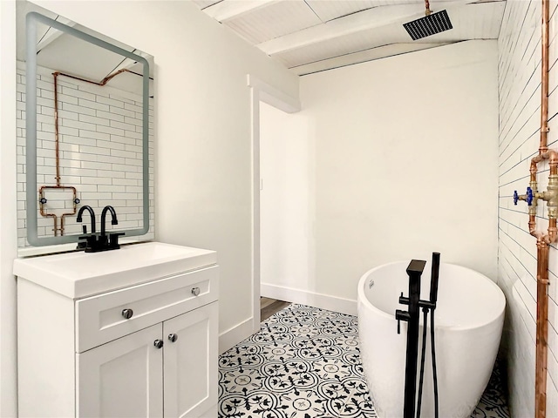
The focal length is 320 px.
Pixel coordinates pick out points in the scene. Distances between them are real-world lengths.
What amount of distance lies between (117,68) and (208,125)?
0.69m

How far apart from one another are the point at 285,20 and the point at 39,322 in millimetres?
2501

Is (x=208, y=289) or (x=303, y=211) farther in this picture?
(x=303, y=211)

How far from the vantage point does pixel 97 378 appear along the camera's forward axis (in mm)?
1148

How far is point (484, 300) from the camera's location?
2.17 metres

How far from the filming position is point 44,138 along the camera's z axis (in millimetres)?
1459

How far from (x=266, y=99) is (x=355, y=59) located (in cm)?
100

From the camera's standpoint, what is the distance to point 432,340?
1256 mm

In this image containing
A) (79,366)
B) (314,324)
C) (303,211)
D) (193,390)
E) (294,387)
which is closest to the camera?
(79,366)

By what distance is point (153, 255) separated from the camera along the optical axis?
5.56 feet

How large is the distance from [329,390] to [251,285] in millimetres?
1061

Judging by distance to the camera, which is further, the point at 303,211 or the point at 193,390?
the point at 303,211

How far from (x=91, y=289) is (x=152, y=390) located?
54 centimetres

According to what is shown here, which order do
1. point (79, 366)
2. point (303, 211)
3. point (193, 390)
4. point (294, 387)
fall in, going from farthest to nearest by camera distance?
point (303, 211), point (294, 387), point (193, 390), point (79, 366)

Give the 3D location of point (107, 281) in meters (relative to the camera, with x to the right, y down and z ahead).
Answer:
(-0.63, 0.27, 1.17)

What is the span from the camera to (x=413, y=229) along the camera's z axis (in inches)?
115

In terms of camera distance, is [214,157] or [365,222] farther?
[365,222]

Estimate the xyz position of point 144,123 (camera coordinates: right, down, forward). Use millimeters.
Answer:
(-792, -505, 1879)

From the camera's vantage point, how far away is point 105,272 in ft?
3.91

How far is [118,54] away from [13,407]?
1.78 meters

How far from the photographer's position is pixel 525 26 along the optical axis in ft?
5.12

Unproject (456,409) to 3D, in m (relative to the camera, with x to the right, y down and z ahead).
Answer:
(0.83, 0.93, 1.49)

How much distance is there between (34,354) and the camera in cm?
130
